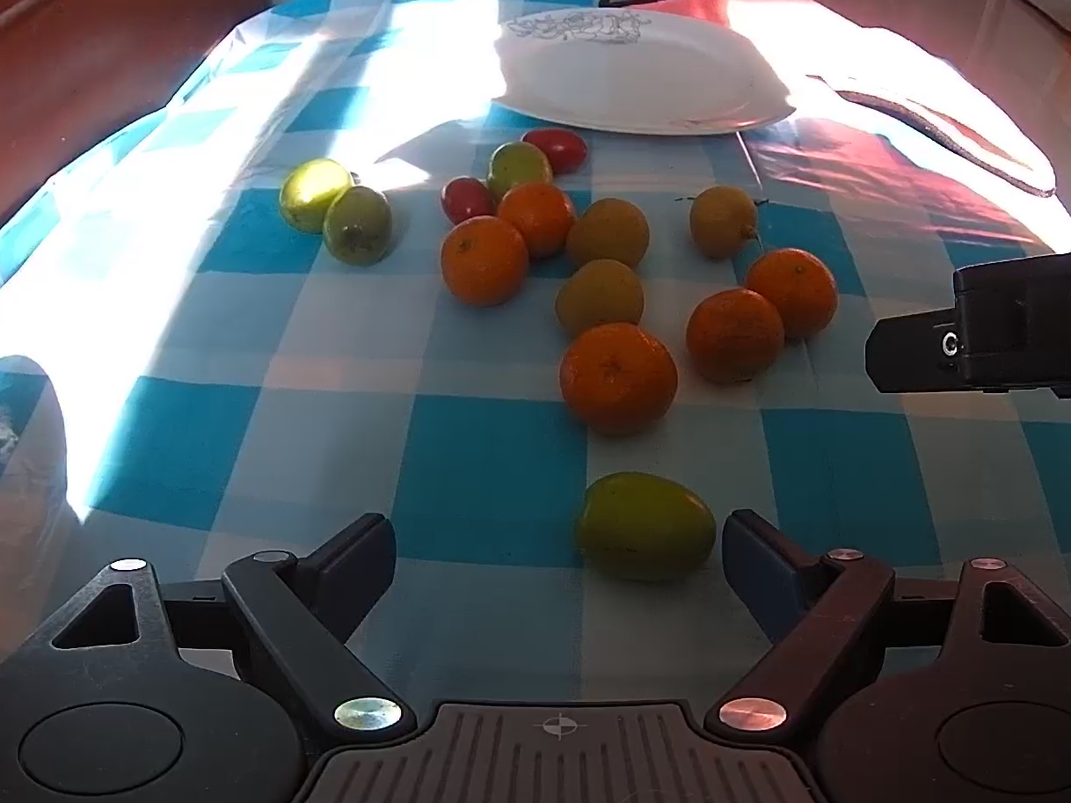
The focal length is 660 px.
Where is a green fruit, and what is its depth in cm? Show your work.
Position in the image: (645, 525)
Endpoints: (633, 581), (660, 476)
Size in the image = sqrt((660 - 633)^2 + (581 - 476)^2) = 108 px
Real size: about 2.8 cm
Depth = focal length * real size / size in the image = 660 * 2.8 / 108 = 17.1 cm
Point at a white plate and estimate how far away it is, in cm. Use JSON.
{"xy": [641, 70], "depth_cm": 37.2}
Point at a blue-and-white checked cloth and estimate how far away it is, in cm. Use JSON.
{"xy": [474, 462], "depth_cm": 19.6}
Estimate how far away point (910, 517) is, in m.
0.186
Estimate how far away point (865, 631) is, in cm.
7.7
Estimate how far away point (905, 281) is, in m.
0.256
